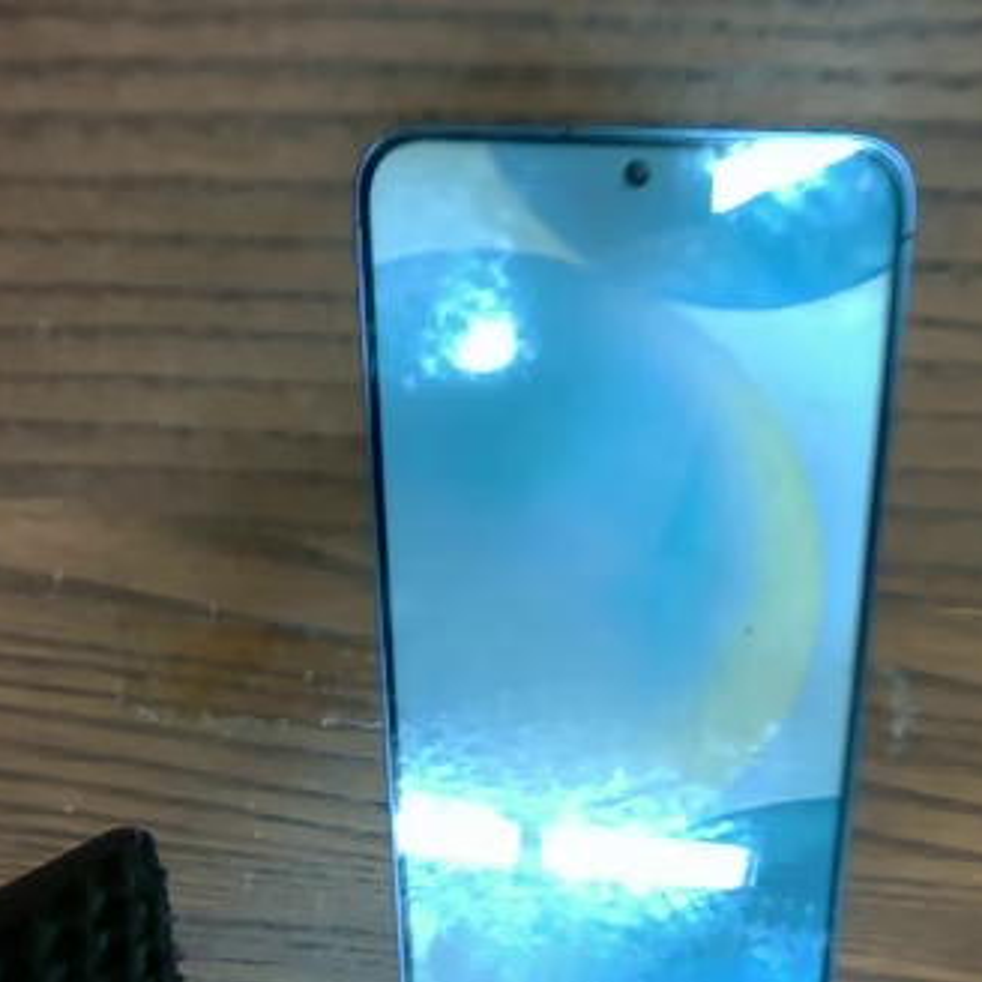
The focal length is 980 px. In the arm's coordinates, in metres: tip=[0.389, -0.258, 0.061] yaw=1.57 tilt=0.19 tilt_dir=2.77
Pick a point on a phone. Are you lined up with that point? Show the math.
Phone: at (633, 285)
Spot straight below the gripper: (608, 657)
Offset right in the picture ≈ 0.003 m
Offset up in the picture ≈ 0.056 m
Picture right, in the arm's axes = (cos(yaw), sin(yaw)) = (cos(1.57), sin(1.57)) = (0.001, 1.000)
Picture up, in the arm's axes = (-sin(yaw), cos(yaw)) = (-1.000, 0.001)
Move = offset right × picture right + offset up × picture up = 0.003 × (0.001, 1.000) + 0.056 × (-1.000, 0.001) = (-0.056, 0.003) m
Goal = tip + move = (0.389, -0.258) + (-0.056, 0.003) = (0.333, -0.255) m
Distance to move = √((-0.056)² + 0.003²) = 0.056 m
Lined up (within 0.02 m)? 0.056 ≥ 0.02, so no
